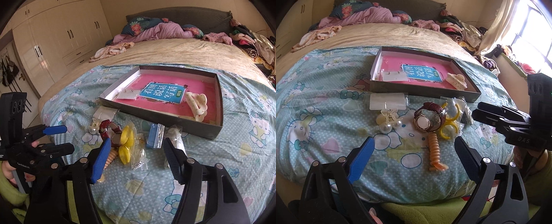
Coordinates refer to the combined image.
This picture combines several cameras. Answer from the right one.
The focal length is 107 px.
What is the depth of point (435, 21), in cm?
147.3
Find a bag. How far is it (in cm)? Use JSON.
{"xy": [448, 120], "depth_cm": 18.9}
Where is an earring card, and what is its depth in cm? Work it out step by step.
Location: (394, 76)
Edge pixels: (381, 76), (407, 76)
Span in the image = 407 − 381 = 26 px
True span ≈ 6.7 cm
Distance = focal length × true span ÷ span in the image = 107 × 6.7 ÷ 26 = 27.6 cm
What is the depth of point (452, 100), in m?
0.190
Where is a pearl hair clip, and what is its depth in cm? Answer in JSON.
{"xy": [389, 120], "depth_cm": 17.6}
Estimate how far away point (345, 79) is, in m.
0.233
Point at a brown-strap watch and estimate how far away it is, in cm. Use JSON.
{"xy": [428, 118], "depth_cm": 22.2}
